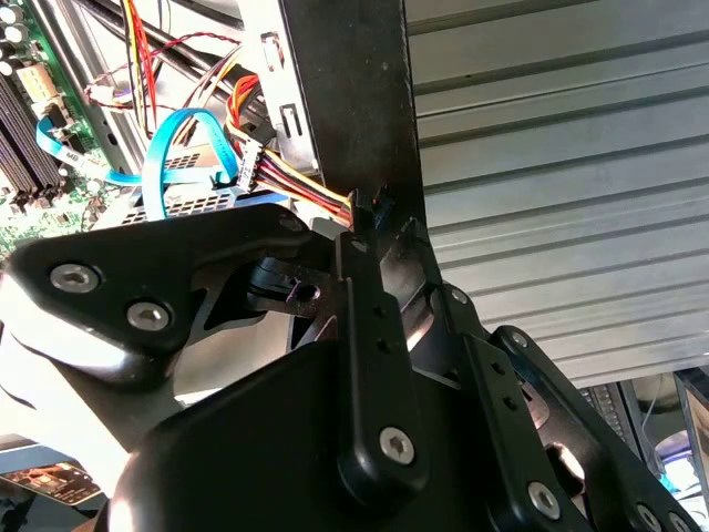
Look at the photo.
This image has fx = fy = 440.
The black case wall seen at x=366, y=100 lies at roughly 14.2 centimetres from the camera.
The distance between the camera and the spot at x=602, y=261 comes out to 41.5 centimetres.
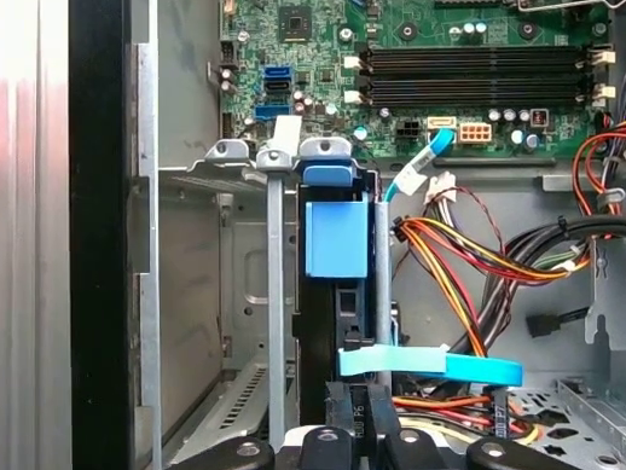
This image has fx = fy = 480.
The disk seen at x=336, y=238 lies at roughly 16.4 centimetres from the camera.
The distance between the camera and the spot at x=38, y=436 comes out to 35.0 centimetres.
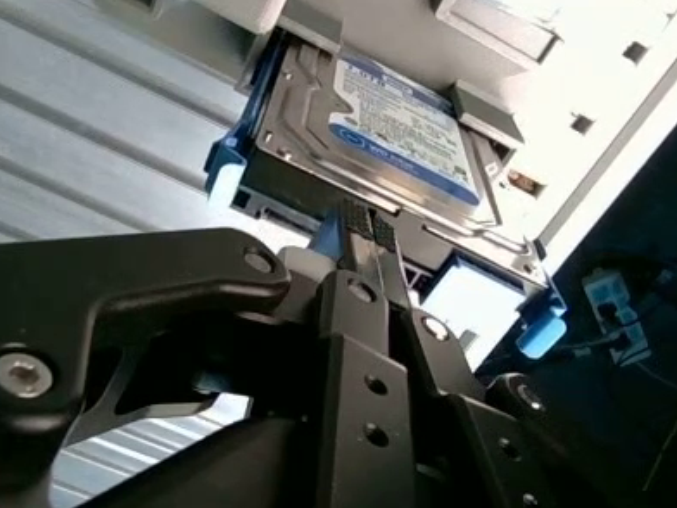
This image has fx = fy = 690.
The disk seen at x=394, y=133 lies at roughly 25.3 centimetres from the camera.
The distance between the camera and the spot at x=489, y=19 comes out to 31.0 centimetres.
